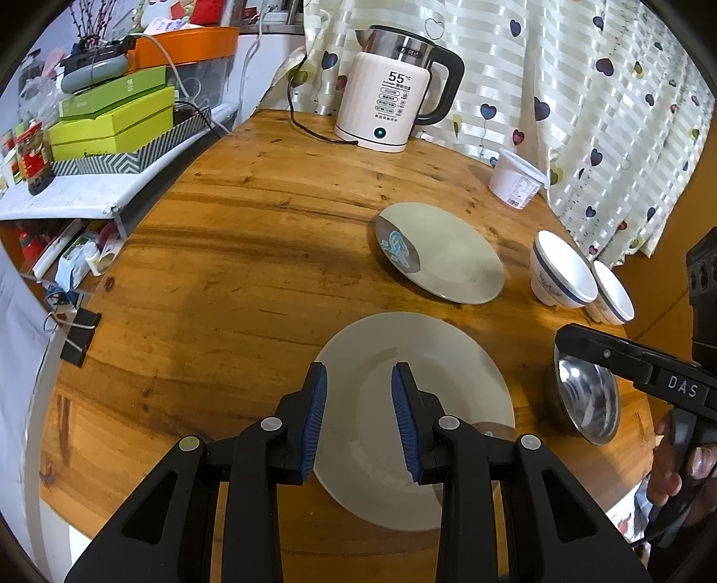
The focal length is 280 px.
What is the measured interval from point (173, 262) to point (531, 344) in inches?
14.28

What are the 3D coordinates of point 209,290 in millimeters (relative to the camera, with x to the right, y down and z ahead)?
(-119, -8, 199)

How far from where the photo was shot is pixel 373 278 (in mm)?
248

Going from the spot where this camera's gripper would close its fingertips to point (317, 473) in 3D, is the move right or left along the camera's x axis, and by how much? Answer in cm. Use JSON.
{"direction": "left", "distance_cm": 2.1}

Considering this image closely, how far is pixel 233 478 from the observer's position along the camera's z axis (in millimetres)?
54

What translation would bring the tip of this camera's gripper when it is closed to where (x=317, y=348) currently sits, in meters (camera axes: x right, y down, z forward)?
(-0.027, -0.001, 0.064)

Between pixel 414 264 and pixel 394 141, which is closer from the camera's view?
pixel 414 264

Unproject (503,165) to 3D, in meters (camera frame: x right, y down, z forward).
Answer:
(0.279, -0.255, 0.423)

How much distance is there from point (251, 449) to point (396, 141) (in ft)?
1.688

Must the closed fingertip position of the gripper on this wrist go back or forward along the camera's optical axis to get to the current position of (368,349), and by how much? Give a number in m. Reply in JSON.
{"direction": "forward", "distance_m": 0.059}

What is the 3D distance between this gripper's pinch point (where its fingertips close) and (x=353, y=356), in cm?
5.3

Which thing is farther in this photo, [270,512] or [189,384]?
[189,384]

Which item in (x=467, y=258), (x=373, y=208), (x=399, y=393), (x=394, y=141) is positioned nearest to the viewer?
(x=399, y=393)

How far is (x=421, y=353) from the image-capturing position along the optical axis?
0.198m

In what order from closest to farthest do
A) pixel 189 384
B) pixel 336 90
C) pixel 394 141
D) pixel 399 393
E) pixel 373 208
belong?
pixel 399 393 < pixel 189 384 < pixel 373 208 < pixel 394 141 < pixel 336 90

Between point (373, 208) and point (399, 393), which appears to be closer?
point (399, 393)

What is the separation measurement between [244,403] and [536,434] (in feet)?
0.788

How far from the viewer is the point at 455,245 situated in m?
0.299

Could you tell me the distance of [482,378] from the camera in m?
0.186

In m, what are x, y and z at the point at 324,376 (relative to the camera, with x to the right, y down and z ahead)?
(-0.013, 0.032, 0.113)

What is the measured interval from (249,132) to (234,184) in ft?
0.636

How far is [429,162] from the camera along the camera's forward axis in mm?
481

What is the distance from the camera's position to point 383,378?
0.611 feet

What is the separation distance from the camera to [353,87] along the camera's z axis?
37.4cm

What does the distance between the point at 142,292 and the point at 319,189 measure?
0.758ft

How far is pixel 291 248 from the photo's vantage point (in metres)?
0.246

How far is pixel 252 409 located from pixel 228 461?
99 mm
